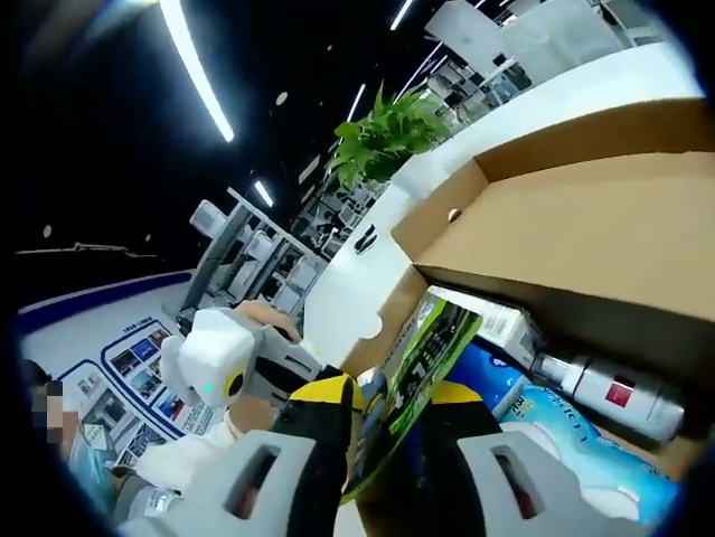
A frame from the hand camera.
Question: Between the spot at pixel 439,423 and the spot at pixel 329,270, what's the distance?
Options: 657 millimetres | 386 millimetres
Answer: 657 millimetres

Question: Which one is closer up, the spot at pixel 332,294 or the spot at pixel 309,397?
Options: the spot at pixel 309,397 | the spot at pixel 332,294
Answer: the spot at pixel 309,397

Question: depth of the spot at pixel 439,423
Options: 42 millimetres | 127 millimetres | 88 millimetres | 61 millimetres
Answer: 61 millimetres

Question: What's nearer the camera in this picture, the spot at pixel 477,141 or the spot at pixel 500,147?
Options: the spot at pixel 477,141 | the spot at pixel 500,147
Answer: the spot at pixel 500,147

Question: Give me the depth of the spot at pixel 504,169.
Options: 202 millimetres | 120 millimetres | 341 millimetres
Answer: 202 millimetres

